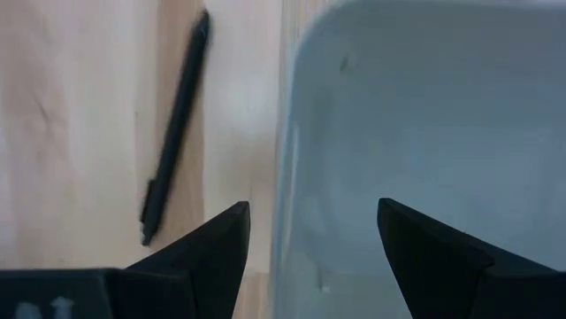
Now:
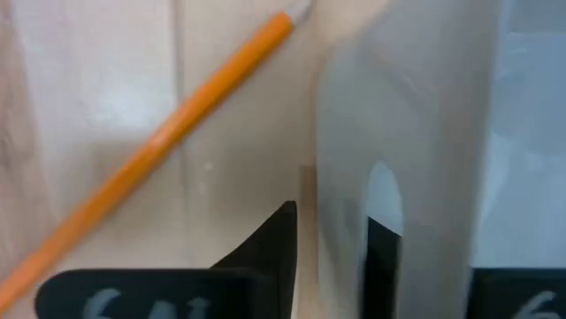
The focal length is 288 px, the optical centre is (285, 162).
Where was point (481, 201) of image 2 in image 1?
out of view
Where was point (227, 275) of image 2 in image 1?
on the gripper
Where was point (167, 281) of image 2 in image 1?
on the gripper
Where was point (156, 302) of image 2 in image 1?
on the gripper
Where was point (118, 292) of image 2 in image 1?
on the gripper
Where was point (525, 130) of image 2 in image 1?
out of view
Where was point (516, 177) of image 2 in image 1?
out of view
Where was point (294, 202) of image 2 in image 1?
on the gripper
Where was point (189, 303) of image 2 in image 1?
on the gripper
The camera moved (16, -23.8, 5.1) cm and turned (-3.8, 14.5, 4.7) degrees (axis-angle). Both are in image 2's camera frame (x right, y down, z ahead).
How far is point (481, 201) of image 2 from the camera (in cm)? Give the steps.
Match in image 1: out of view, so can't triangulate
Estimated depth ≈ 12.0 cm
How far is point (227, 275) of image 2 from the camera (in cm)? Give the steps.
Match in image 1: it moves with the camera, so can't triangulate
Estimated depth ≈ 3.5 cm
